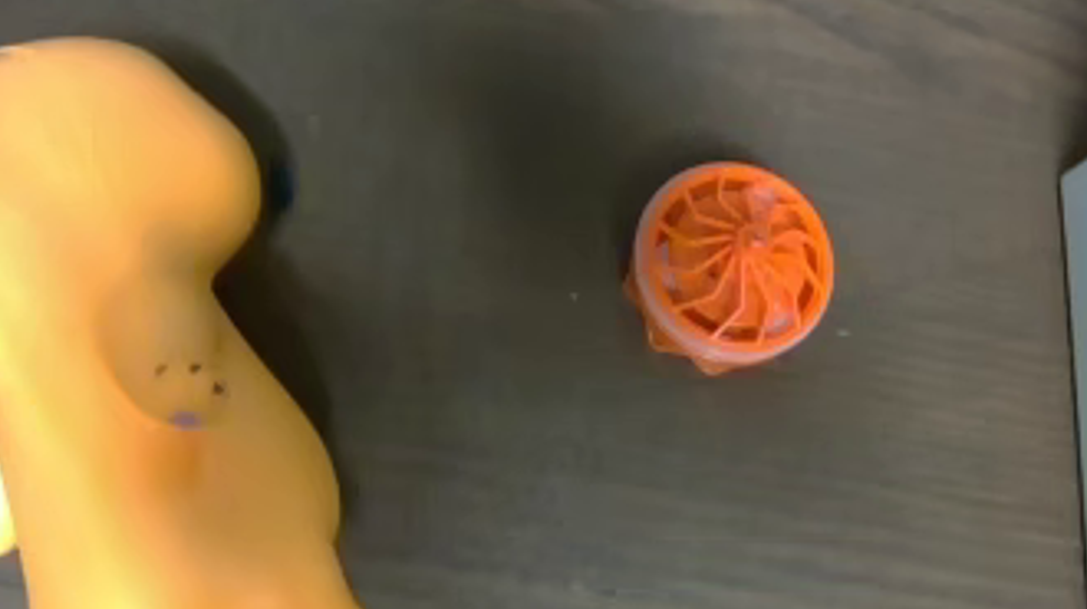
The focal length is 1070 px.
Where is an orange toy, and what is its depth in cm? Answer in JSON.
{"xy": [729, 278], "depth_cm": 26.5}
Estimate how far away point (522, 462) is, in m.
0.27
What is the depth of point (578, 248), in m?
0.28
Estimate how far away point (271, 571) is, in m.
0.20
